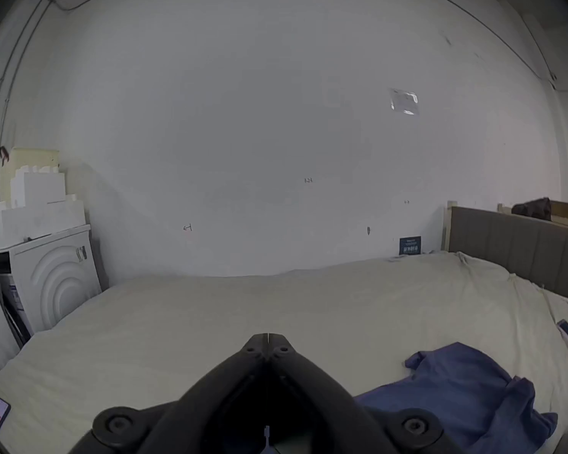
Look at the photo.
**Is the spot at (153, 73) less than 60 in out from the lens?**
Yes.

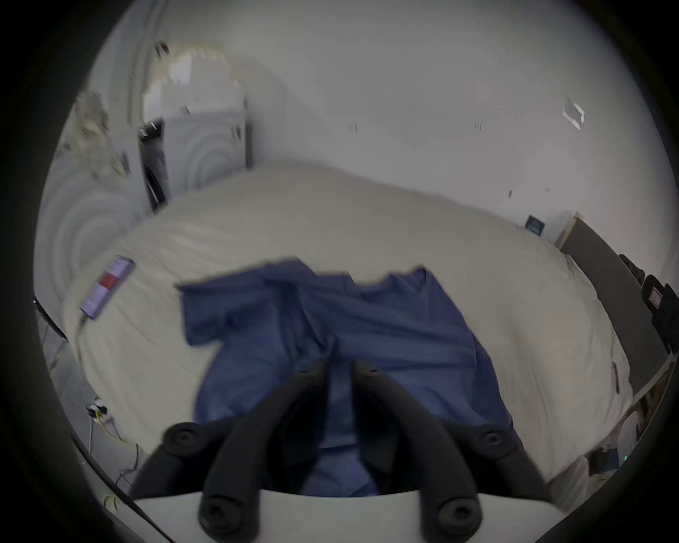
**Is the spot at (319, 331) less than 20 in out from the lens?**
Yes.

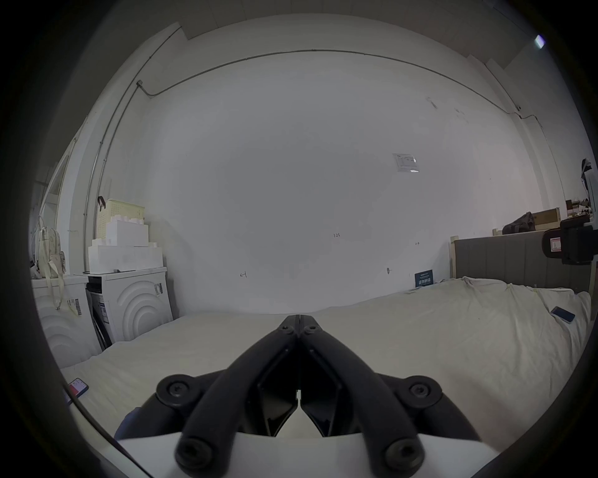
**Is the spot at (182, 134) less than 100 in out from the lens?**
Yes.

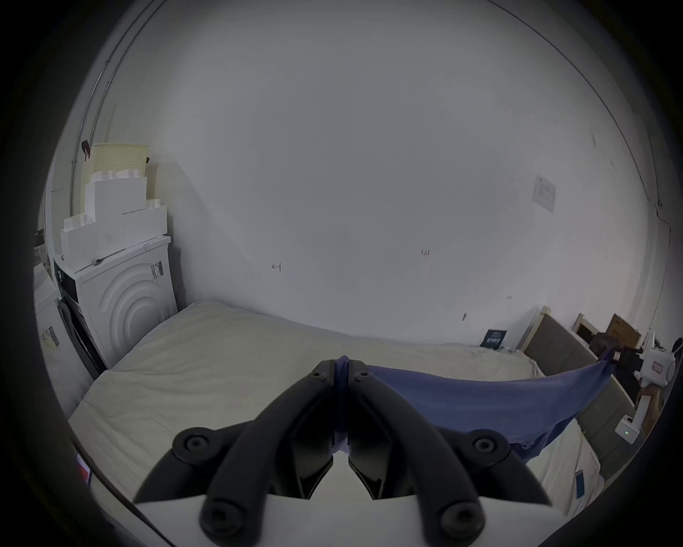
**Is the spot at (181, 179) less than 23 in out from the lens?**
No.

